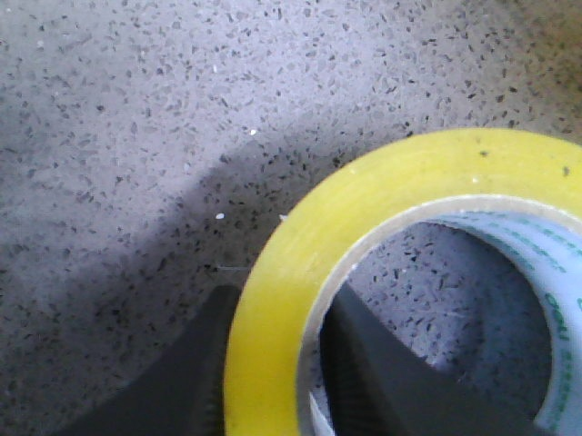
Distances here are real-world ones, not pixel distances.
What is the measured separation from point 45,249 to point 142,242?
3.2cm

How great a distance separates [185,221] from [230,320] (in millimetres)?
63

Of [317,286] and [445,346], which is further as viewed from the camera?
[445,346]

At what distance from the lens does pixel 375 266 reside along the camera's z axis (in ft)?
0.478

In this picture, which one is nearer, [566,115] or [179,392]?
[179,392]

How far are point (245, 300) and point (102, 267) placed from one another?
7.9cm

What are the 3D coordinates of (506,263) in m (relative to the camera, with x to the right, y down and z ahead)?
(0.067, 0.021, 0.141)

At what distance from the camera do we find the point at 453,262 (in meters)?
0.145

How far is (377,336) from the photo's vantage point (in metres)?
0.081

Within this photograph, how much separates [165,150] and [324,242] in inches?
3.30

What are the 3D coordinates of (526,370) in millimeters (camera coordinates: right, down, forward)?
(72, 53, 137)

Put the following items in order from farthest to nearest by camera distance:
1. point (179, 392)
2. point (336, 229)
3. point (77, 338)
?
1. point (77, 338)
2. point (336, 229)
3. point (179, 392)

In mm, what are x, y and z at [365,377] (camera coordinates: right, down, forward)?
(12, 29, 71)

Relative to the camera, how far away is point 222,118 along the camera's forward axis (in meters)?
0.152

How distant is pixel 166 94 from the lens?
15.3cm

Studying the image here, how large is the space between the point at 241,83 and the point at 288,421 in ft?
0.357

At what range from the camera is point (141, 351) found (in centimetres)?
14.3

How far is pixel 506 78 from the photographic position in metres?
0.154

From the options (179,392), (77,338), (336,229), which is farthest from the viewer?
(77,338)

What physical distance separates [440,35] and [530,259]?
0.266ft

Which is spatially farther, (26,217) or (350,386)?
(26,217)

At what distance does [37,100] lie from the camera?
153 mm

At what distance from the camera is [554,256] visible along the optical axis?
0.364ft
